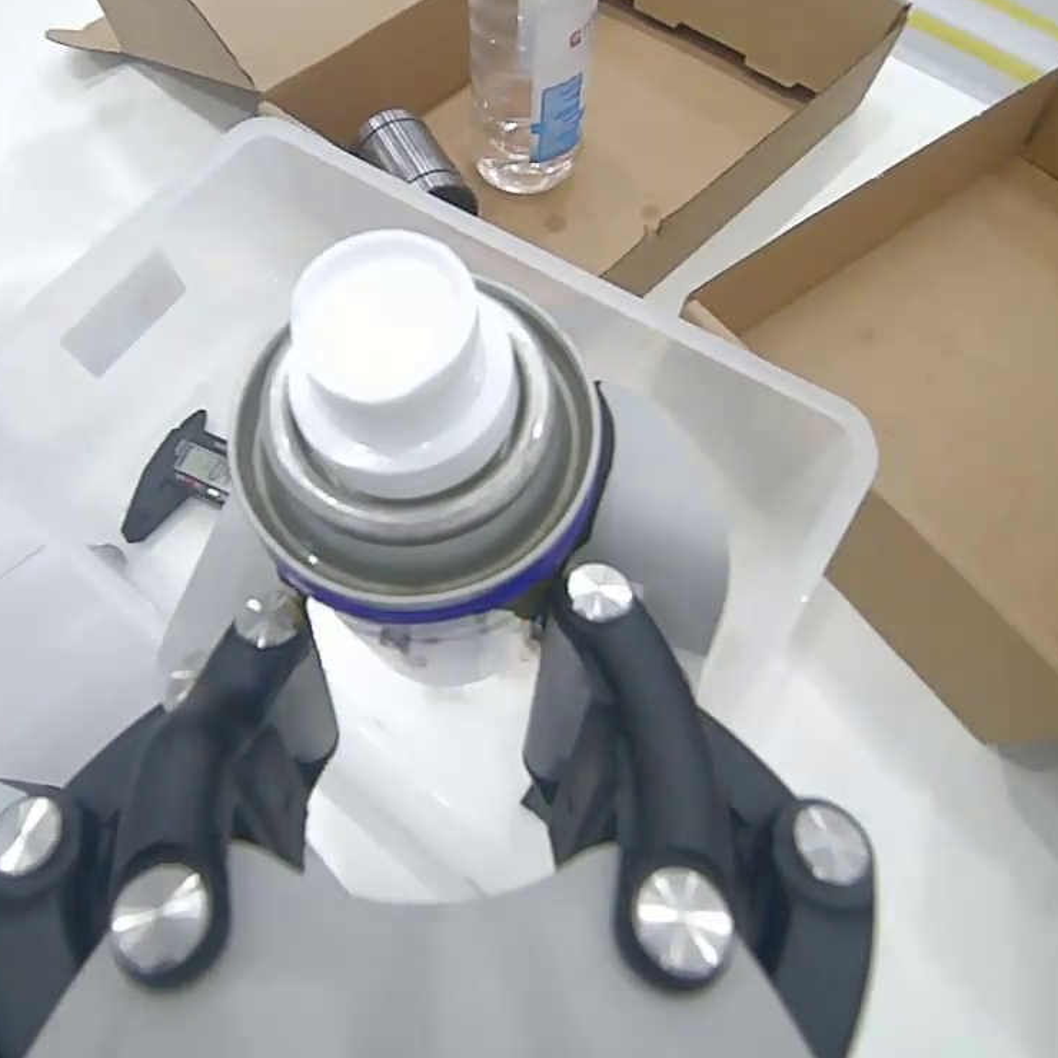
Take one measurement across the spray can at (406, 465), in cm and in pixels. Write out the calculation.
True size ≈ 4.5 cm
Opposite edges: (318, 601), (517, 294)
Size in pixels = √((517 − 318)² + (601 − 294)²) = 366 px
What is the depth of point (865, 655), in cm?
28.4
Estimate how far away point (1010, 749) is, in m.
0.26
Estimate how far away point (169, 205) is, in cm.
29.2
